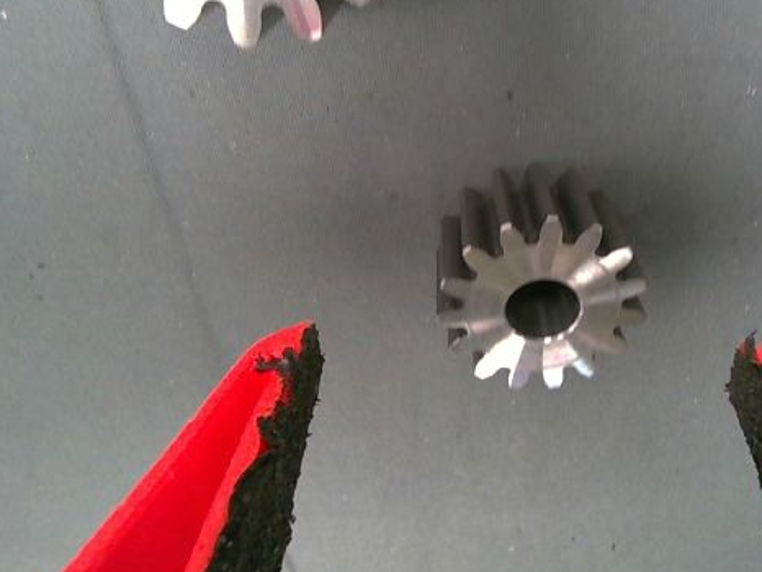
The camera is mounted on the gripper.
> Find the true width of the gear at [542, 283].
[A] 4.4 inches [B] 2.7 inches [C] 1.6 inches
C
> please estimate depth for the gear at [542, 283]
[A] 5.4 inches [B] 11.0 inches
A
